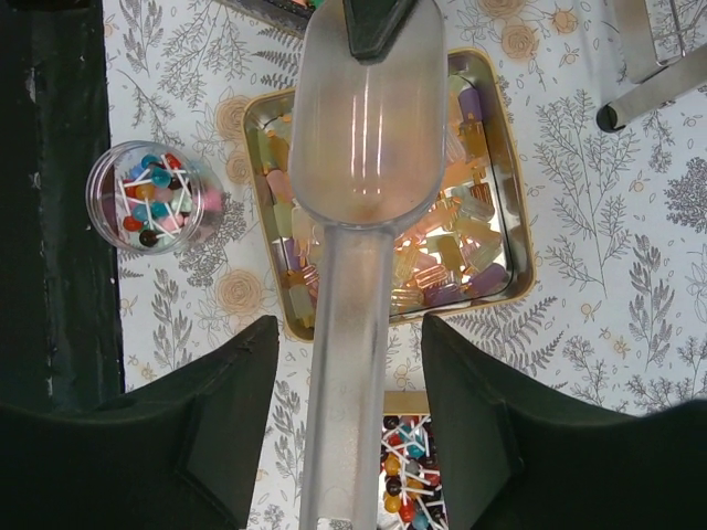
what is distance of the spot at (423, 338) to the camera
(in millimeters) 152
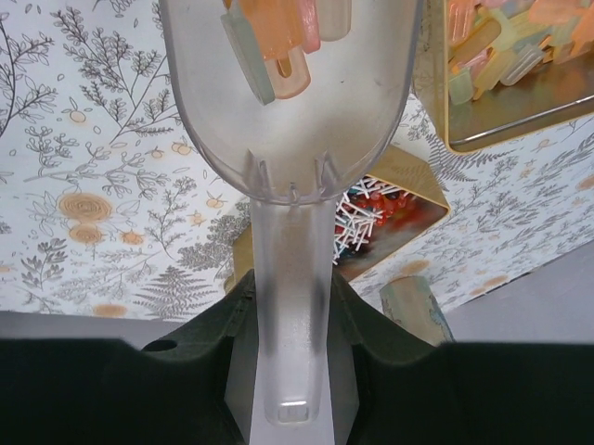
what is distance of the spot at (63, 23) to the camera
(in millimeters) 186
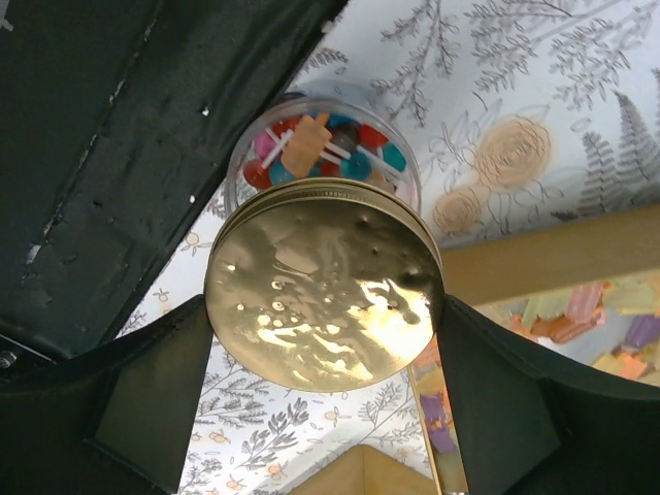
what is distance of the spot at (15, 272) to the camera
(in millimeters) 263
